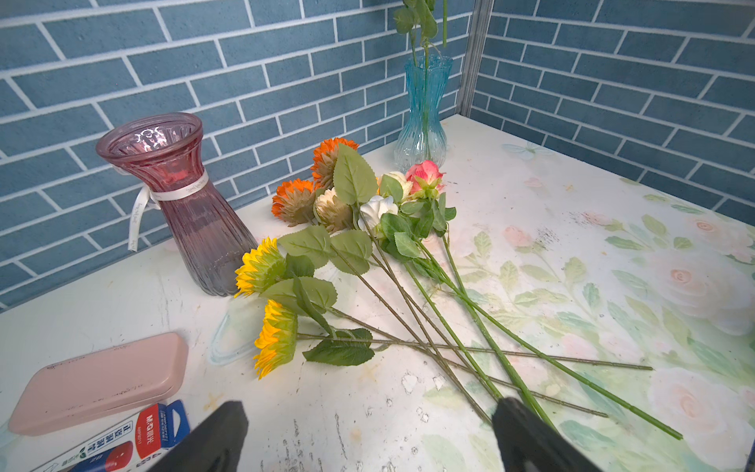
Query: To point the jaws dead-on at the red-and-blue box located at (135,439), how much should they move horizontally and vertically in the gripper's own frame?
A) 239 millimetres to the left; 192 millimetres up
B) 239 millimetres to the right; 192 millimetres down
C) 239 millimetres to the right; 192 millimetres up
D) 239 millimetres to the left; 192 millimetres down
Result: D
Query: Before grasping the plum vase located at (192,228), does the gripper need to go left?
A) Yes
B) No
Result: A
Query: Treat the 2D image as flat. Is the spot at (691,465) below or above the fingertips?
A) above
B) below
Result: B
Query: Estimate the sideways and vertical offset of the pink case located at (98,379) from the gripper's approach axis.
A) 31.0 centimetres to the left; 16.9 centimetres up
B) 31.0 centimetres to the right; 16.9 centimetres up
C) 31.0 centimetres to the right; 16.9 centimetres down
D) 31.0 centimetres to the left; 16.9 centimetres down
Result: D
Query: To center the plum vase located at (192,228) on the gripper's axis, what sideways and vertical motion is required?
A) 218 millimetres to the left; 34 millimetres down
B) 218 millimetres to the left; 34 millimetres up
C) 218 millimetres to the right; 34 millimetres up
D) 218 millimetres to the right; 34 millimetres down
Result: A
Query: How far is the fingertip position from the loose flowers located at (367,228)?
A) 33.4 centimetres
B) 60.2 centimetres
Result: A
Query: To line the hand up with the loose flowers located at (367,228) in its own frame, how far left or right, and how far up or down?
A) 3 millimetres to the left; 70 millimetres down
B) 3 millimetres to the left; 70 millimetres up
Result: A
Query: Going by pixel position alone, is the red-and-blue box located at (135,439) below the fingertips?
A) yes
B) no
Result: A
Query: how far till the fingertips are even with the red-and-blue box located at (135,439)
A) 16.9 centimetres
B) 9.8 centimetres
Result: B
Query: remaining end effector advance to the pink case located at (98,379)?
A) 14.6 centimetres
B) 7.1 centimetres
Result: A
